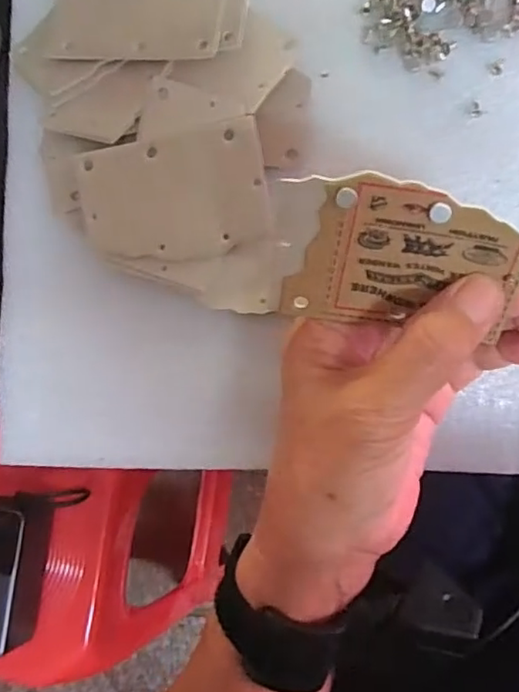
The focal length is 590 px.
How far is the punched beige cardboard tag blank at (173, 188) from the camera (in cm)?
26.6
